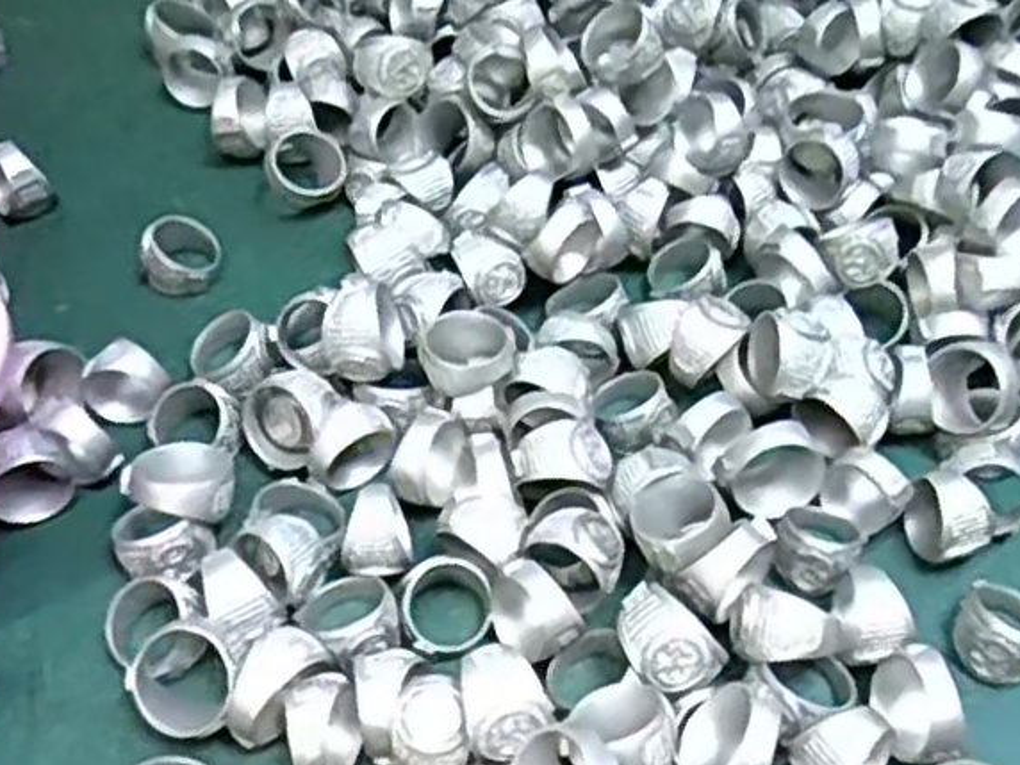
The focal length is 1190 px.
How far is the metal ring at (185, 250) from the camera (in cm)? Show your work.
Opposite edges: (138, 255), (223, 255)
Real size ≈ 2.7 cm
Apparent size = 223 − 138 = 85 px
Distance = focal length × real size / apparent size = 1190 × 2.7 / 85 = 37.8 cm
